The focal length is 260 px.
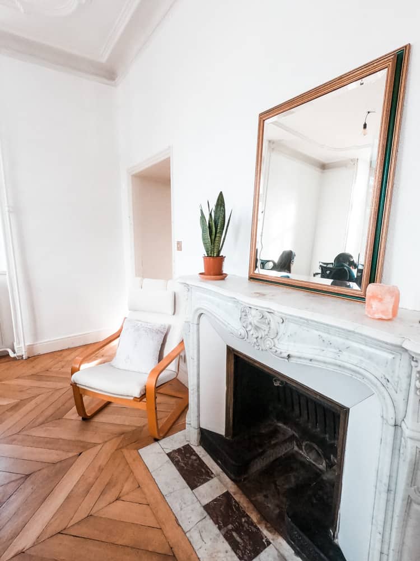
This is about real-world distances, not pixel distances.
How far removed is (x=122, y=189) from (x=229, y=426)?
9.43ft

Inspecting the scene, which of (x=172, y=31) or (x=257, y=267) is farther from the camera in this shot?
(x=172, y=31)

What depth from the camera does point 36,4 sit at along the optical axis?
212cm

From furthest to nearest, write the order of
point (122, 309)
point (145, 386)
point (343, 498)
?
point (122, 309), point (145, 386), point (343, 498)

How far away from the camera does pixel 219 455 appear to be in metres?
1.56

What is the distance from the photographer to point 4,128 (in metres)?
2.57

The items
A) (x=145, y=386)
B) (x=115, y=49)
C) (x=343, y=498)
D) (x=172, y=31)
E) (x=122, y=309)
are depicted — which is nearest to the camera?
(x=343, y=498)

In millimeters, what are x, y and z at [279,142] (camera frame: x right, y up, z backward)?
(365, 723, -1363)

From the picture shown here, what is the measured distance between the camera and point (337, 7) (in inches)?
42.6

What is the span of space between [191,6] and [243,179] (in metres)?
1.41

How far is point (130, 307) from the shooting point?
7.60 ft

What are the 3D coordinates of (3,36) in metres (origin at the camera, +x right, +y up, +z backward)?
(-1.95, 2.30, -2.45)

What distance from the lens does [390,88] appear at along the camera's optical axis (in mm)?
953

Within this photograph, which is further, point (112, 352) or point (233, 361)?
point (112, 352)

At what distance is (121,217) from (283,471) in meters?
3.07

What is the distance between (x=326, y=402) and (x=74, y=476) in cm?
146

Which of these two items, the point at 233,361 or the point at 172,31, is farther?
the point at 172,31

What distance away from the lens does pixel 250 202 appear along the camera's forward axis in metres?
1.59

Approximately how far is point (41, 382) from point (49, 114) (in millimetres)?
2747

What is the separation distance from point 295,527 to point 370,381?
828 mm

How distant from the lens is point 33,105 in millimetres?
2682

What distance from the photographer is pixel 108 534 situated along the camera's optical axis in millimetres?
1201

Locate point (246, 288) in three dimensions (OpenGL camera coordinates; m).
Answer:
(0.18, -0.04, -1.31)
